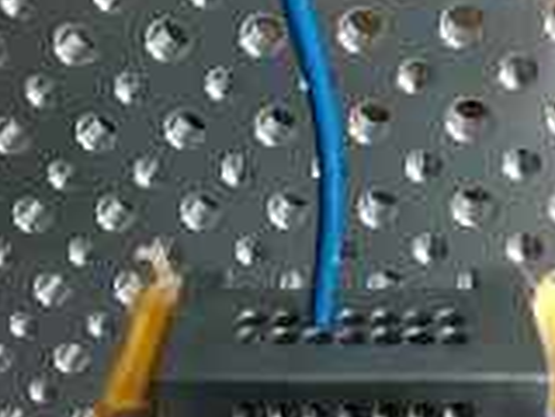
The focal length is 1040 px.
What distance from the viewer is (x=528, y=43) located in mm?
198

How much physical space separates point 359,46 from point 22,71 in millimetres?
72

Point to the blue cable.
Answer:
(313, 81)

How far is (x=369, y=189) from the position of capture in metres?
0.221

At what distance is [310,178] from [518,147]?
44 millimetres

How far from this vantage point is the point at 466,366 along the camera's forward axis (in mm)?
109

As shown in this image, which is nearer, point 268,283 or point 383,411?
point 383,411

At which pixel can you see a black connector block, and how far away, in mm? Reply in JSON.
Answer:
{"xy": [359, 366], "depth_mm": 109}

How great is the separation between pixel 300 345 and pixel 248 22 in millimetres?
107

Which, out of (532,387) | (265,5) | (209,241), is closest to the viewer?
(532,387)

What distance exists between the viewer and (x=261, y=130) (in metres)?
0.221

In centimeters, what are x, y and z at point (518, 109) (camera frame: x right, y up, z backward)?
(4.8, 2.0, -20.5)

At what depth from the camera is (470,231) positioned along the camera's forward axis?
22.1 cm

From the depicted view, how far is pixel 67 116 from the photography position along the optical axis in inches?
8.93

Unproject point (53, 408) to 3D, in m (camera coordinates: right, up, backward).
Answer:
(-0.056, -0.050, -0.270)

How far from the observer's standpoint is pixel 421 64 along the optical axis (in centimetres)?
20.7

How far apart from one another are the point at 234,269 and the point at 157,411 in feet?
0.413

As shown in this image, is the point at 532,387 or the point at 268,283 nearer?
the point at 532,387

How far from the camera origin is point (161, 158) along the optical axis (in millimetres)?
227
